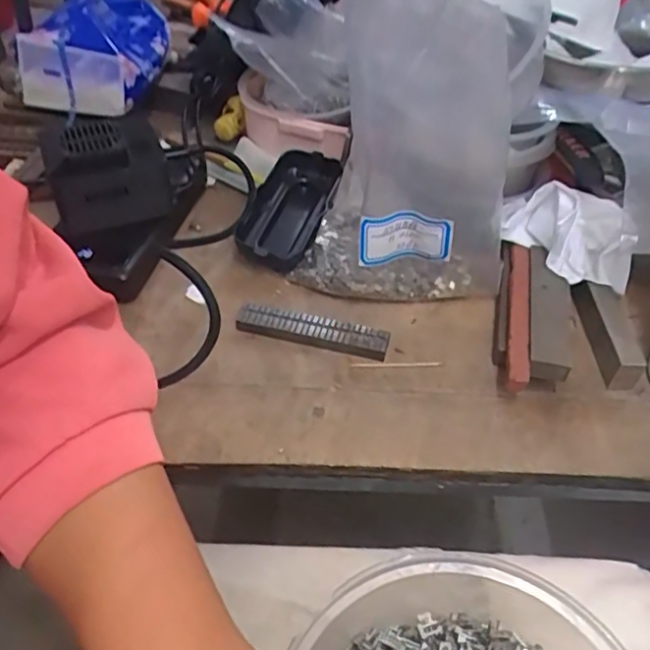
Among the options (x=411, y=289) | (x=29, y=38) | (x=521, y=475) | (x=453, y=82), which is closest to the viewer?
(x=521, y=475)

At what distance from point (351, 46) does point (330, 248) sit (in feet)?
0.509

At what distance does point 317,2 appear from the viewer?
0.455 meters

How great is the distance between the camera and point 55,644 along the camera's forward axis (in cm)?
30.1

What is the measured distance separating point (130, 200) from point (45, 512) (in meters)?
0.247

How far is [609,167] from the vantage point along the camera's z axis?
1.388 feet

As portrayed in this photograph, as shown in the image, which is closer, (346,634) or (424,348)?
(346,634)

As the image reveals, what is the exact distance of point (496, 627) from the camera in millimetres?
272

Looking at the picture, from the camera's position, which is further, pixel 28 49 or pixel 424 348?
pixel 28 49

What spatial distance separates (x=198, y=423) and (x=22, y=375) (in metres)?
0.126

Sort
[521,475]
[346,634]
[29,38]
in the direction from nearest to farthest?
[346,634], [521,475], [29,38]

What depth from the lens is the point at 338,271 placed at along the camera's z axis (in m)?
0.416

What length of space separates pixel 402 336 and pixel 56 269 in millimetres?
219

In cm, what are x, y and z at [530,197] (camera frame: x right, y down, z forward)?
(14.2, -8.8, 42.1)

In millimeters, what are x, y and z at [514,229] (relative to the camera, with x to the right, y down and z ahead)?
(135, -68, 436)

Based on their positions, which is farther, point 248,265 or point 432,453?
point 248,265

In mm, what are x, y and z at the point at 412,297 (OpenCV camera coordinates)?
(61, -19, 425)

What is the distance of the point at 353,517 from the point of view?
1.361ft

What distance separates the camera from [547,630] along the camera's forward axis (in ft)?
0.852

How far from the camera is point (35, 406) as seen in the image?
23.3 centimetres

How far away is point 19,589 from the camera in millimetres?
315

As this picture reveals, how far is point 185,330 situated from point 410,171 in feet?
0.610

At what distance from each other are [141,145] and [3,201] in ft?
0.587
